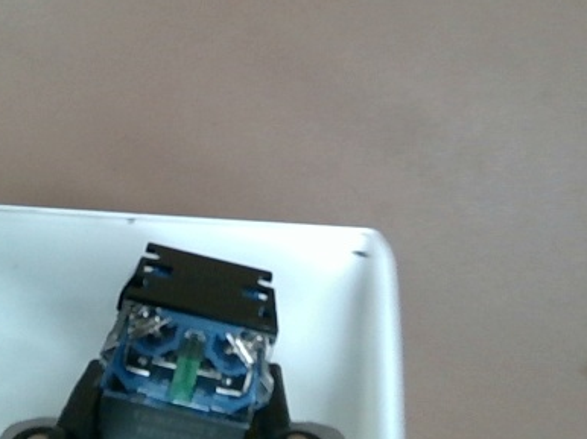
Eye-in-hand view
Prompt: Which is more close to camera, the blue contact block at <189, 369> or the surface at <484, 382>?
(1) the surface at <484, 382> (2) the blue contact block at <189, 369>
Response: (2)

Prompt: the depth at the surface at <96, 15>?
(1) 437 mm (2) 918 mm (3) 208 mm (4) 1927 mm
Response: (1)

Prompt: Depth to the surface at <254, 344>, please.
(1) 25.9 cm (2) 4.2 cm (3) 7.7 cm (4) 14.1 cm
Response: (4)

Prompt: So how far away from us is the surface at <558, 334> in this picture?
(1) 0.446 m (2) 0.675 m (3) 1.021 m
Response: (1)

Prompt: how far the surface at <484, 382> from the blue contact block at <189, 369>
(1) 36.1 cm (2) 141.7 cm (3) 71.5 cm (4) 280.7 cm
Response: (1)

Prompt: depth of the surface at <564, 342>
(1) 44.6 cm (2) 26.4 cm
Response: (1)

